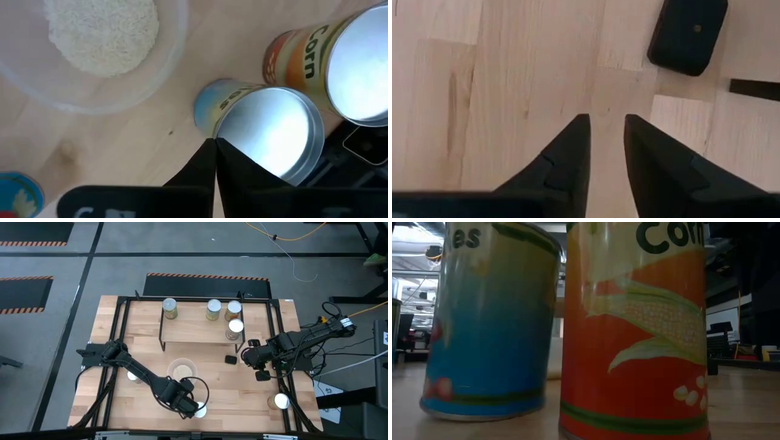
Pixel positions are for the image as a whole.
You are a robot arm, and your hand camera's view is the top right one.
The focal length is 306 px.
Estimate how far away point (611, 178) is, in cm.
24.3
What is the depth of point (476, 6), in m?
0.238
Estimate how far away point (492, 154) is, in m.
0.243
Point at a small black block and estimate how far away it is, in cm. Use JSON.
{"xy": [686, 27], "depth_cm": 21.3}
